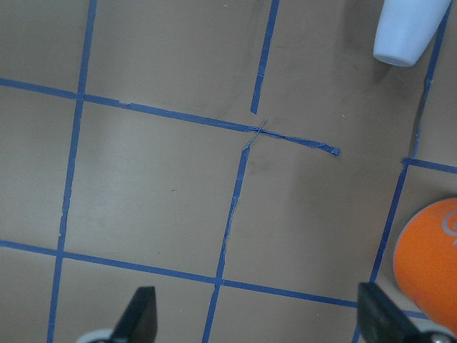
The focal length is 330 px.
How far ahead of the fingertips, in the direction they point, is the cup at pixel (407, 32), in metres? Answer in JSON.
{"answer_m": 0.276}
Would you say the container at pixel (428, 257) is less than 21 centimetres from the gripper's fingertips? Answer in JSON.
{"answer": false}
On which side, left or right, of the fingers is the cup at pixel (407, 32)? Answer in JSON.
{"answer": "right"}
